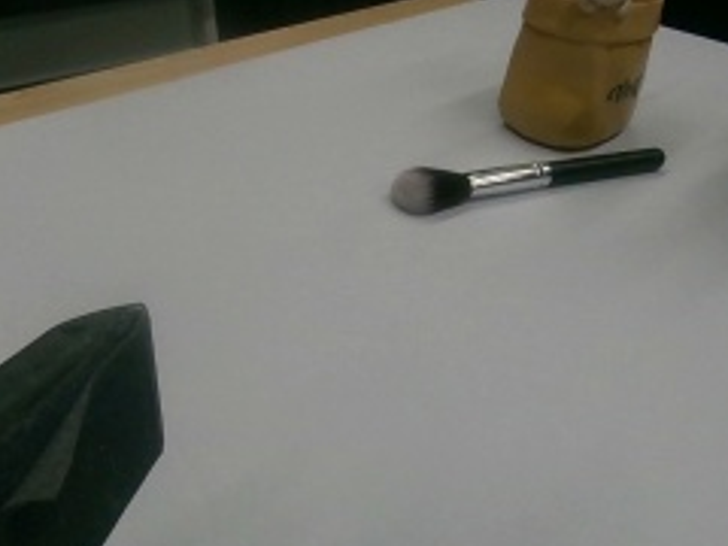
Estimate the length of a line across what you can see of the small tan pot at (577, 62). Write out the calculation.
True span ≈ 6.9 cm
Edges: (517, 41), (640, 75)
Span in pixels = √((640 - 517)² + (75 - 41)²) = 128 px
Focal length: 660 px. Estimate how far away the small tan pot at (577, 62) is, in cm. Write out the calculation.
Distance = focal length × true span / span in pixels = 660 × 6.9 / 128 = 35.6 cm
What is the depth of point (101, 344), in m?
0.077
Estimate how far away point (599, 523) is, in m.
0.188
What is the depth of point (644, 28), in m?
0.343
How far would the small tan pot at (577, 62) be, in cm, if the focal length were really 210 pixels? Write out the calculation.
Distance = focal length × true span / span in pixels = 210 × 6.9 / 128 = 11.3 cm
